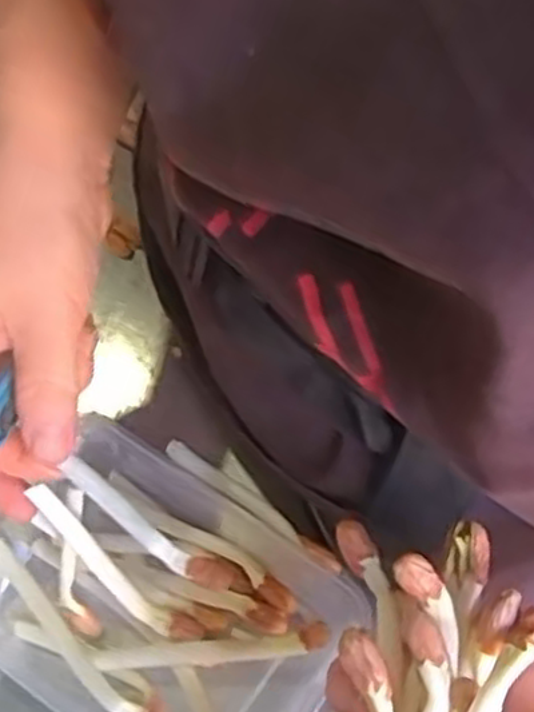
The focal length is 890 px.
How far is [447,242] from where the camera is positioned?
16.1 centimetres

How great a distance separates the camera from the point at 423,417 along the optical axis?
22.2cm

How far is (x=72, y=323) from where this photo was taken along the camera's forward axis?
0.32 m

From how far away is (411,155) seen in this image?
0.17 m

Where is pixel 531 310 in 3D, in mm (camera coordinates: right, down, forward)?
(47, -8, 159)

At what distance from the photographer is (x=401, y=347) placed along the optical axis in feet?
0.73

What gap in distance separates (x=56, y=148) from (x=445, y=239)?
184 mm

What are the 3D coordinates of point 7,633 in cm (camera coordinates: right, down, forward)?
(-11.8, 12.7, 39.9)

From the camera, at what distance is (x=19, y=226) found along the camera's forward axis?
30.8cm

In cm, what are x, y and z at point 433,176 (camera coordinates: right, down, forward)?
(2.9, -3.1, 16.2)

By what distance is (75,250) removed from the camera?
1.032 feet

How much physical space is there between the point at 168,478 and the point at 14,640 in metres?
0.10

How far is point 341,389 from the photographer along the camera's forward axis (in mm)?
318

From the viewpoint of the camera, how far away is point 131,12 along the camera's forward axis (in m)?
0.23

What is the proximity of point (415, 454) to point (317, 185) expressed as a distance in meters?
0.14

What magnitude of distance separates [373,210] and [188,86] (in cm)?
6.7

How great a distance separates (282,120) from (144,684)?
10.53 inches
